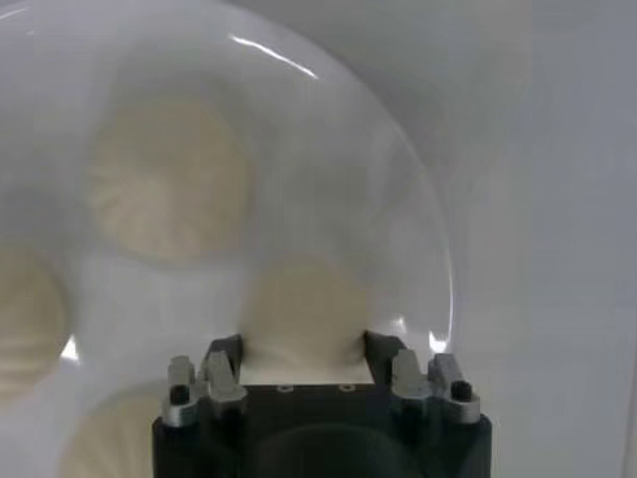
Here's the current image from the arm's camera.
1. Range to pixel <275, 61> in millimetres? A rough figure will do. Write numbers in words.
Two hundred thirteen millimetres.
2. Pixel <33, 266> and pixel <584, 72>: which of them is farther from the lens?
Pixel <584, 72>.
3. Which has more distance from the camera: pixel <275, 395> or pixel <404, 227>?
Pixel <404, 227>.
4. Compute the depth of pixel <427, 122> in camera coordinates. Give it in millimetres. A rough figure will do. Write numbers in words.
Two hundred sixty-five millimetres.
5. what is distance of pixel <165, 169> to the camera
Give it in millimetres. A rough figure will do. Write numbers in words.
Two hundred twelve millimetres.
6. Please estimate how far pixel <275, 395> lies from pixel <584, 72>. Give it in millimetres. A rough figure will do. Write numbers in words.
Two hundred eighty-eight millimetres.
